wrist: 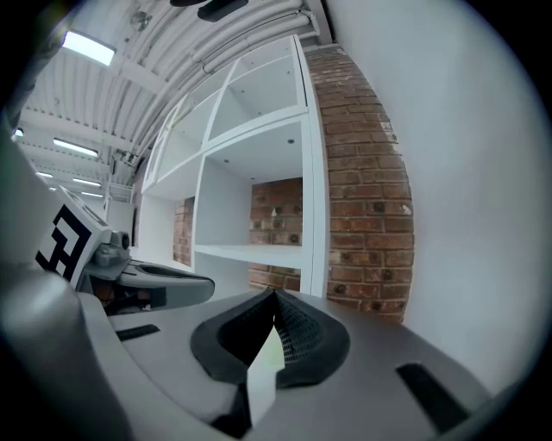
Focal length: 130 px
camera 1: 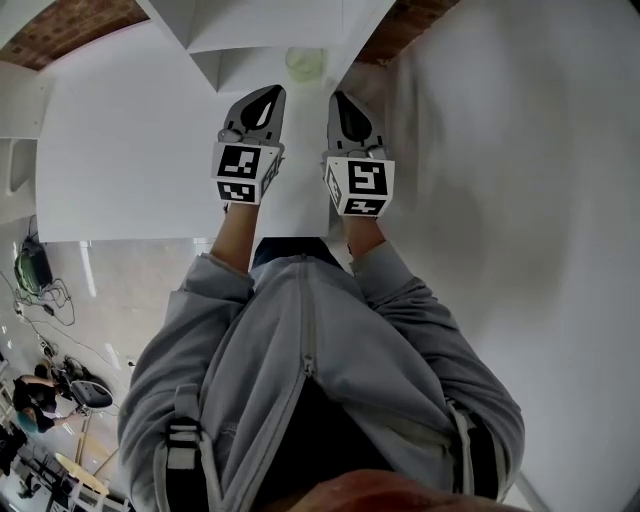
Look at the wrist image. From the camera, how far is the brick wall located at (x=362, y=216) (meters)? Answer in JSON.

{"estimate_m": 0.393}

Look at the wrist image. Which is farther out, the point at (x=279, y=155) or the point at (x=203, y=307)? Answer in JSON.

{"estimate": "point at (x=279, y=155)"}

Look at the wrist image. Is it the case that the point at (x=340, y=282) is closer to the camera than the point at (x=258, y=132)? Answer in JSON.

{"estimate": false}

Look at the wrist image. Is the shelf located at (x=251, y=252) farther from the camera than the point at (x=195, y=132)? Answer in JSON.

{"estimate": false}

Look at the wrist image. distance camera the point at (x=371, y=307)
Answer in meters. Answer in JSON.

{"estimate_m": 0.341}

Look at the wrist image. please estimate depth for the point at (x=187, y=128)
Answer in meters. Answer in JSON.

{"estimate_m": 0.507}

